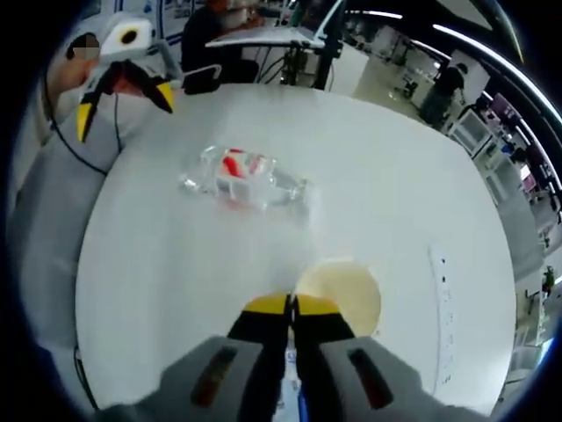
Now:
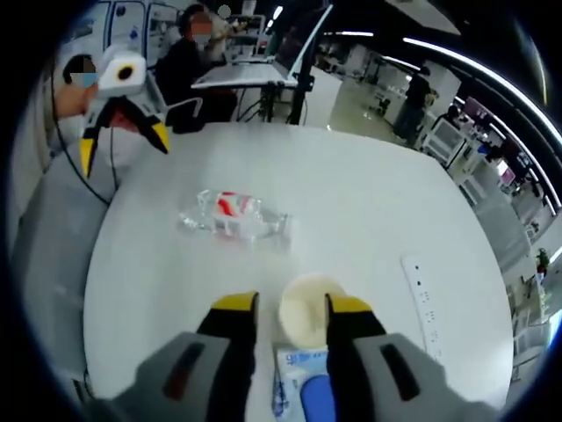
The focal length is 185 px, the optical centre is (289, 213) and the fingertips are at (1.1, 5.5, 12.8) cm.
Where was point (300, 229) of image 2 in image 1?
[321, 200]
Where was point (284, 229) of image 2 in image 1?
[302, 198]
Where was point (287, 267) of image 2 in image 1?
[305, 243]
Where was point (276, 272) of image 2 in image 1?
[291, 249]
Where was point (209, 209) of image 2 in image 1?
[213, 169]
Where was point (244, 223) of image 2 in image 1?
[254, 187]
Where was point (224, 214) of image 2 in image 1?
[231, 176]
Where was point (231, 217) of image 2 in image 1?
[239, 179]
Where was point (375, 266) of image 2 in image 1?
[402, 254]
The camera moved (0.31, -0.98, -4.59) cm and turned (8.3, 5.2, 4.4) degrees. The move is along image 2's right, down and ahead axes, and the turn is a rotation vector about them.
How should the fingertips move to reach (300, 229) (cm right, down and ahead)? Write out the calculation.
In image 1: (321, 200)
Lens distortion: small
Without the rotation = (321, 200) rotated by (-8.3, -5.2, -4.4) degrees = (304, 225)
Disparity in x = 304 - 300 = 4 px, too small to triangulate
Estimated depth ~ 29.5 cm
Right of the camera ~ 1.7 cm
Down from the camera ~ 2.7 cm
Offset = (right, down, depth) - fingertips = (1.7, 2.7, 29.5) - (1.1, 5.5, 12.8) = (0.6, -2.8, 16.7) cm
Between the fingers? no
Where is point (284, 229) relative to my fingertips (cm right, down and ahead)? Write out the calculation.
In image 1: (302, 198)
Lens distortion: small
Without the rotation = (302, 198) rotated by (-8.3, -5.2, -4.4) degrees = (285, 225)
Disparity in y = 225 - 229 = -4 px, too small to triangulate
Estimated depth ~ 24.8 cm
Right of the camera = (x - centre x) * depth / focal length = (284 - 289) * 24.8 / 185 = -0.7 cm
Down from the camera = (y - centre y) * depth / focal length = (229 - 213) * 24.8 / 185 = 2.1 cm
Offset = (right, down, depth) - fingertips = (-0.7, 2.1, 24.8) - (1.1, 5.5, 12.8) = (-1.8, -3.4, 12.0) cm
Between the fingers? no
